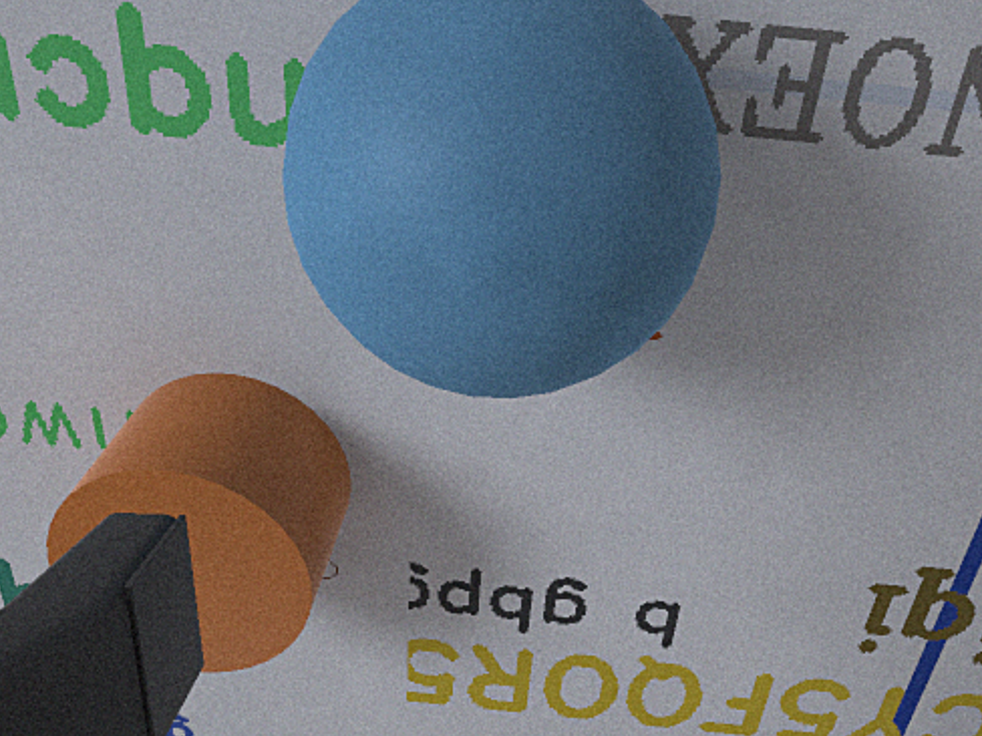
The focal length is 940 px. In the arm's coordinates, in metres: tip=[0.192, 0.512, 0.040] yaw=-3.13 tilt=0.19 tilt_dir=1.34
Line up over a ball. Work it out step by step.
Ball: at (502, 171)
Going straight down, the gripper lands at: (599, 373)
Offset right in the image ≈ -0.015 m
Offset up in the image ≈ 0.038 m
Image right, in the arm's axes = (cos(yaw), sin(yaw)) = (cos(-3.13), sin(-3.13)) = (-1.000, -0.012)
Image up, in the arm's axes = (-sin(yaw), cos(yaw)) = (0.012, -1.000)
Move = offset right * image right + offset up * image up = -0.015 * (-1.000, -0.012) + 0.038 * (0.012, -1.000) = (0.015, -0.038) m
New position = tip + move = (0.192, 0.512) + (0.015, -0.038) = (0.207, 0.474) m
Distance to move = sqrt(0.015^2 + (-0.038)^2) = 0.041 m
Lined up to begin with (within 0.02 m)? 0.041 >= 0.02, so no
